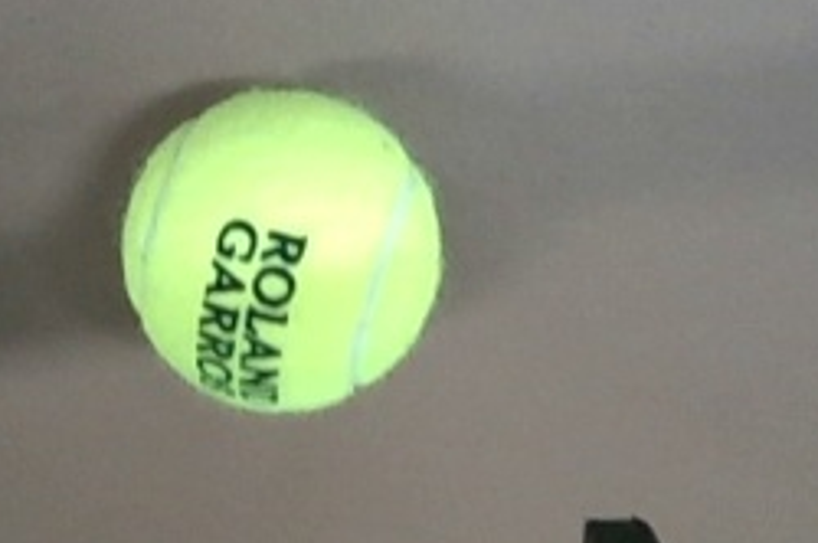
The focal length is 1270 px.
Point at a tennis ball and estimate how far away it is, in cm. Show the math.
Pixel: (276, 230)
Opposite edges: (281, 89), (281, 410)
Size in the image = 410 - 89 = 321 px
Physical size ≈ 6.6 cm
Distance = focal length * physical size / size in the image = 1270 * 6.6 / 321 = 26.1 cm
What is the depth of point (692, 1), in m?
0.299
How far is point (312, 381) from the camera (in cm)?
25.6
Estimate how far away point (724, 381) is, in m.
0.328
